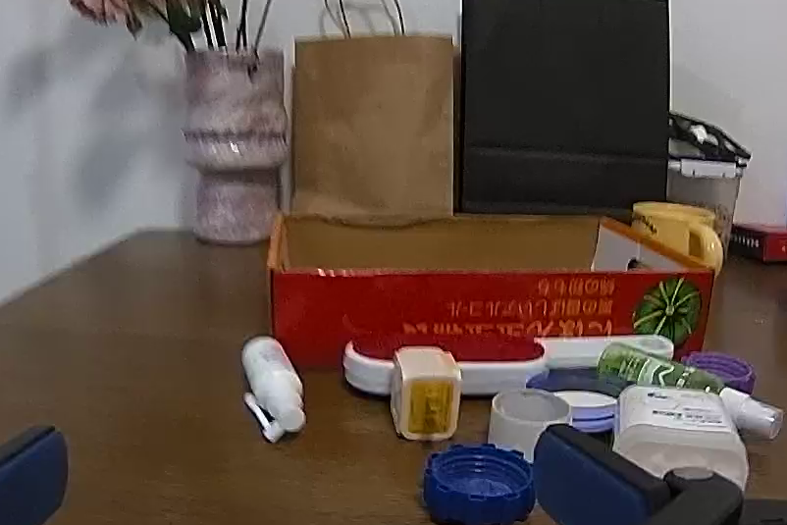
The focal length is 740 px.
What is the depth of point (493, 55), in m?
0.815
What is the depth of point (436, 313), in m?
0.481
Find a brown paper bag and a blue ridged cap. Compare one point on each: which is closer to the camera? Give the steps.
Brown paper bag: at (374, 98), depth ≈ 89.1 cm
Blue ridged cap: at (472, 488), depth ≈ 30.2 cm
Compare the depths: 30.2 < 89.1
Closer: blue ridged cap
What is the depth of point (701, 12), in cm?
85.1
